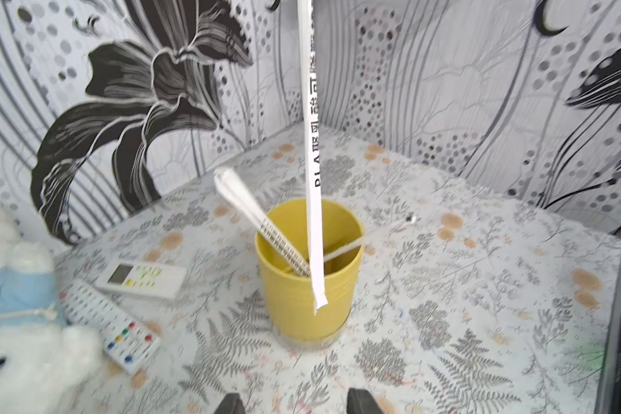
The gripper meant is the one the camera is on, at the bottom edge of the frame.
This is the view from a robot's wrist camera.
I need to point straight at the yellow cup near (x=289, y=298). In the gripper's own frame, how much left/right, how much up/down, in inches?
Left: 0.1 inches, down: 3.9 inches.
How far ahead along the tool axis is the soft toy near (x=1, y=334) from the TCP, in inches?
6.6 inches.
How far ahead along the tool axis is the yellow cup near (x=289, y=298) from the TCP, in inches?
7.0 inches.
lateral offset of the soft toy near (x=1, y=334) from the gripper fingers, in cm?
Left: 30.0 centimetres.
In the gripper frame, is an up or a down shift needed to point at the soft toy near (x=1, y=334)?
Down.
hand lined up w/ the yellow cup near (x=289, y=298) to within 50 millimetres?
No.
